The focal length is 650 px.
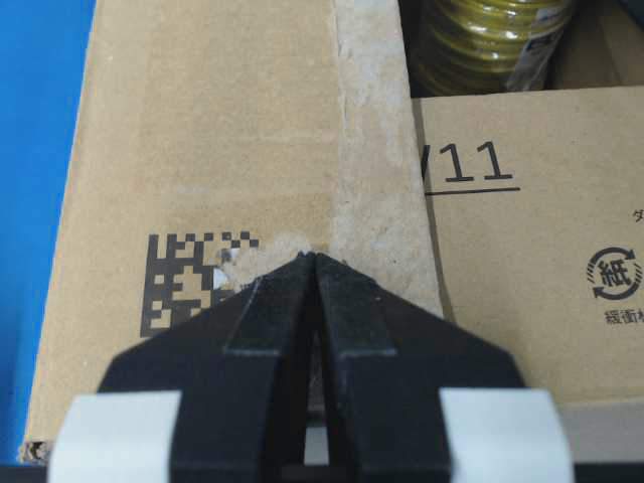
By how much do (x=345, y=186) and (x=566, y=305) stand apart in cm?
6.6

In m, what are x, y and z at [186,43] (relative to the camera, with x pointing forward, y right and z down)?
(0.196, -0.039, -0.062)

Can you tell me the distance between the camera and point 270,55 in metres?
0.194

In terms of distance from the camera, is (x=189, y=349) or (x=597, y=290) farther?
(x=597, y=290)

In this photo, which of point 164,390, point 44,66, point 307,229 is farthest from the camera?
point 44,66

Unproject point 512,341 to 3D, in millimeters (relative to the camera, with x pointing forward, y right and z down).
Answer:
(171, 51, 24)

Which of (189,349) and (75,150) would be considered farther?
(75,150)

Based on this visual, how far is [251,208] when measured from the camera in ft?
0.559

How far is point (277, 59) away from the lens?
0.634ft

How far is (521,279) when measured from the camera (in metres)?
0.176

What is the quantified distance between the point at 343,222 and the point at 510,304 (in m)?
0.049

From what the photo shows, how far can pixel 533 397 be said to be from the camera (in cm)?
7.6

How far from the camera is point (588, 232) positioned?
183 millimetres

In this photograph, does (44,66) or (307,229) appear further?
(44,66)

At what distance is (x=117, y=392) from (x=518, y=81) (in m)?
0.296

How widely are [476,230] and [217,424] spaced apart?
128 millimetres

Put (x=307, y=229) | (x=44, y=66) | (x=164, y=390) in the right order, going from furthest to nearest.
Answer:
(x=44, y=66) > (x=307, y=229) > (x=164, y=390)

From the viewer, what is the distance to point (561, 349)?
0.166 metres

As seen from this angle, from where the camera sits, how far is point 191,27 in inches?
7.83

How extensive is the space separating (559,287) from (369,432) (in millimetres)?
120

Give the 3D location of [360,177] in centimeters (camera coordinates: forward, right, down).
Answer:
(17.5, 1.1, -2.0)

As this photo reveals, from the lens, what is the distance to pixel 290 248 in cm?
16.5

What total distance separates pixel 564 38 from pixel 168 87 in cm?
23.7
